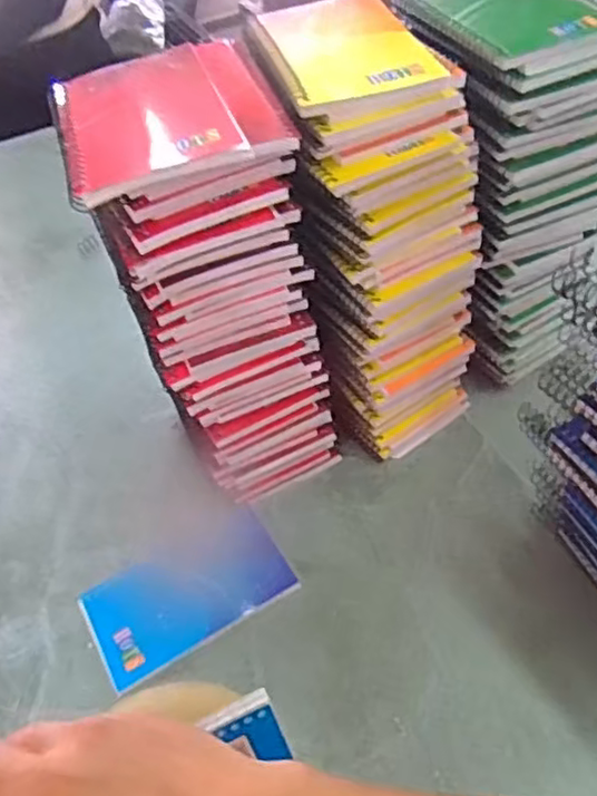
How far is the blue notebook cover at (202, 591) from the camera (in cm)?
48.6
